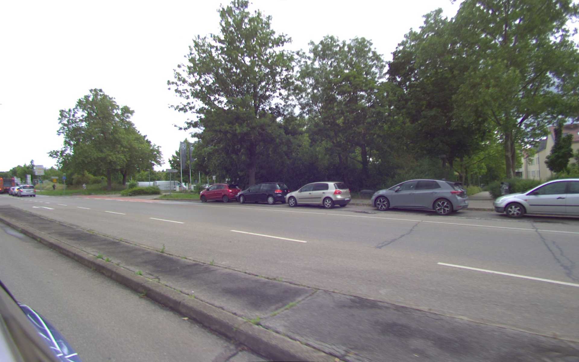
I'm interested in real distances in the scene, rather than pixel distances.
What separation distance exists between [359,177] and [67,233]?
23062 millimetres

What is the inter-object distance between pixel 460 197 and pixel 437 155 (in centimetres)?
1724

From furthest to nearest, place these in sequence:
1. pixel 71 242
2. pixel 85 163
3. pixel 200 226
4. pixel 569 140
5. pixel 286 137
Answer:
1. pixel 85 163
2. pixel 569 140
3. pixel 286 137
4. pixel 200 226
5. pixel 71 242

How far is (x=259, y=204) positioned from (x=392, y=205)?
9.39m

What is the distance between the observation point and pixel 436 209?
13096mm

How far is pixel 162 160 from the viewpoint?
176 feet

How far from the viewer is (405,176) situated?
76.8 feet

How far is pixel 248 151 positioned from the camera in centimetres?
2622

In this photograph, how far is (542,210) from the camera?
10855mm

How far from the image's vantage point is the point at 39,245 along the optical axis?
7800 millimetres

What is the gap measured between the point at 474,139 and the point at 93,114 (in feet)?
175

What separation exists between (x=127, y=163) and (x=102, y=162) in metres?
3.73

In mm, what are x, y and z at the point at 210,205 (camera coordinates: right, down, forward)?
(-5883, 1951, 23705)

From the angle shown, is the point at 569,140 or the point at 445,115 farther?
the point at 569,140

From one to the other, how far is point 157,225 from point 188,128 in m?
12.4

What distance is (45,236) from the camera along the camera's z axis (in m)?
8.66

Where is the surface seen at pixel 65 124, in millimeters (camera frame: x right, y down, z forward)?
(-35749, -8745, 49032)

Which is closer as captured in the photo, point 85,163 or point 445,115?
point 445,115

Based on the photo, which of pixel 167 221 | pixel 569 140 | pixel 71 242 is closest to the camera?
pixel 71 242

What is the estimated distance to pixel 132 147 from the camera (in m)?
49.1

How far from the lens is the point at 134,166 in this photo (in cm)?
5170

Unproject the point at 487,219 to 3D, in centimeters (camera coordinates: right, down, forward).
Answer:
(782, 148, 1162)

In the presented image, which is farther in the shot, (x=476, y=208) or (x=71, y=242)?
(x=476, y=208)
